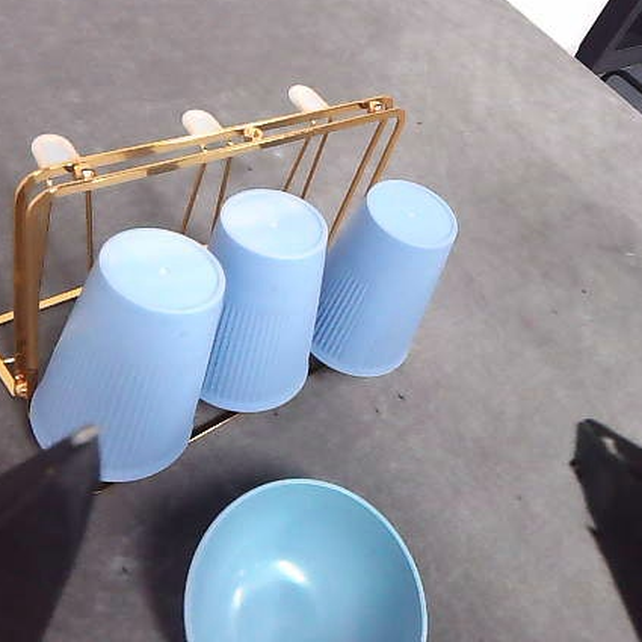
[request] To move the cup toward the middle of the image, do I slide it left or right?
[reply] right
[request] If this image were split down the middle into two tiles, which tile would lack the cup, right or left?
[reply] right
